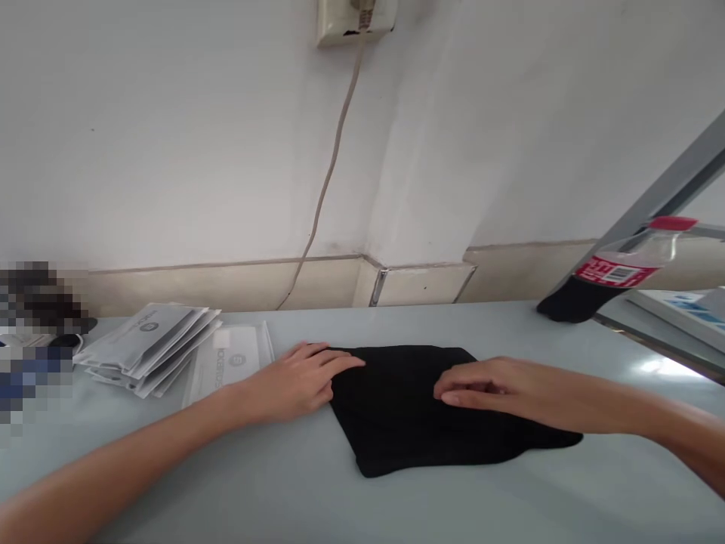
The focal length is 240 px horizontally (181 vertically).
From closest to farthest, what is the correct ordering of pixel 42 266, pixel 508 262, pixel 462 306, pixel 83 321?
pixel 42 266 < pixel 83 321 < pixel 462 306 < pixel 508 262

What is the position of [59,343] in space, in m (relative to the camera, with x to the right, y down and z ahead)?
(-0.546, 0.185, 0.266)

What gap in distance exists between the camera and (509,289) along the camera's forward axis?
82.3 cm

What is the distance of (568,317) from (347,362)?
1.528ft

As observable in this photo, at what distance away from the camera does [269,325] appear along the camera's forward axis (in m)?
0.441

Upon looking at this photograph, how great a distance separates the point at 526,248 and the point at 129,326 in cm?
84.4

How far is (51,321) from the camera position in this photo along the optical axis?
10.22 inches

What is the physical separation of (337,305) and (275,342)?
26.3 cm

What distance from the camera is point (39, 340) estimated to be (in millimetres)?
242

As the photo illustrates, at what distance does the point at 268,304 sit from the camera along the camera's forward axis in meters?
0.566

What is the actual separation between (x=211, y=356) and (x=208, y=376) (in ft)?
0.150

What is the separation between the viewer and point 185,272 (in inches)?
17.08

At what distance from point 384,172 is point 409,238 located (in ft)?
0.509

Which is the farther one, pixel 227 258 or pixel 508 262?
pixel 508 262

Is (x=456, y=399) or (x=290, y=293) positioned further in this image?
(x=290, y=293)

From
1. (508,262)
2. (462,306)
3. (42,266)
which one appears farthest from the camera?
(508,262)

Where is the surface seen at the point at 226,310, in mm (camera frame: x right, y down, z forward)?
(-326, 130, 523)

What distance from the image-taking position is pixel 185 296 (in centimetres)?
46.7

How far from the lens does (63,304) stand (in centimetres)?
27.7

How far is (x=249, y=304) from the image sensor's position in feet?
1.789

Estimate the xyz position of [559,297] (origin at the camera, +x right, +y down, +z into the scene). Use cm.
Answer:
(32.6, 6.4, 64.0)

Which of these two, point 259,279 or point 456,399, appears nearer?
point 456,399

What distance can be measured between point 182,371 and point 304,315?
261 mm
